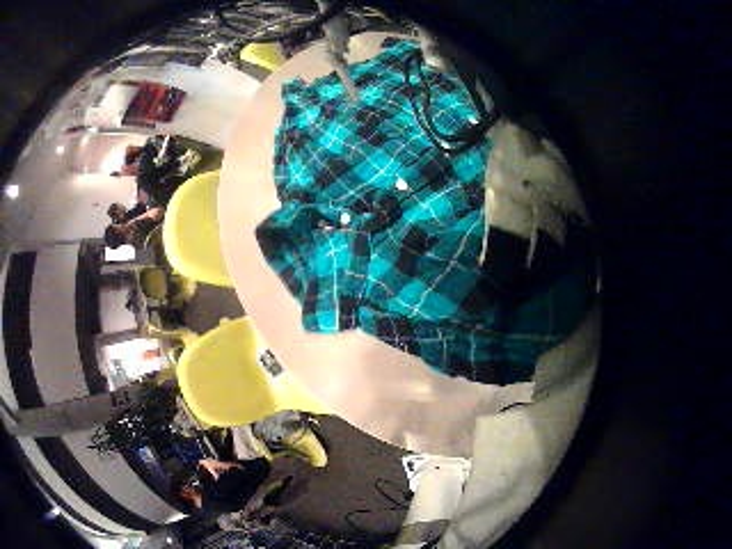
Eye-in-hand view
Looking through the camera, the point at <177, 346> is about 252.5 centimeters away.
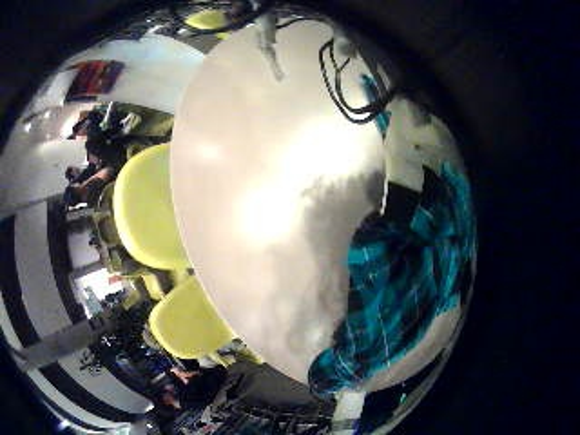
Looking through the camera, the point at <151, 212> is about 36.5 centimeters away.
